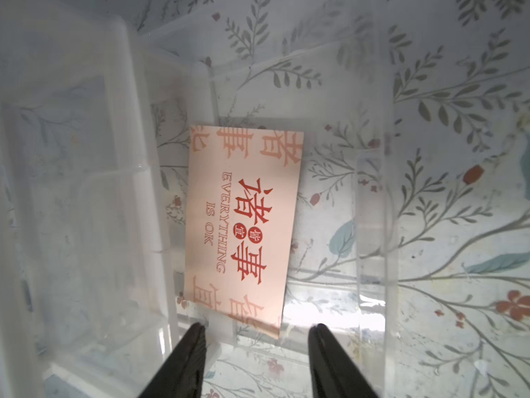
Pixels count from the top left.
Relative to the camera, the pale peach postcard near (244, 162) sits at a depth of 18 centimeters.
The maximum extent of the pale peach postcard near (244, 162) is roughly 15 centimeters.
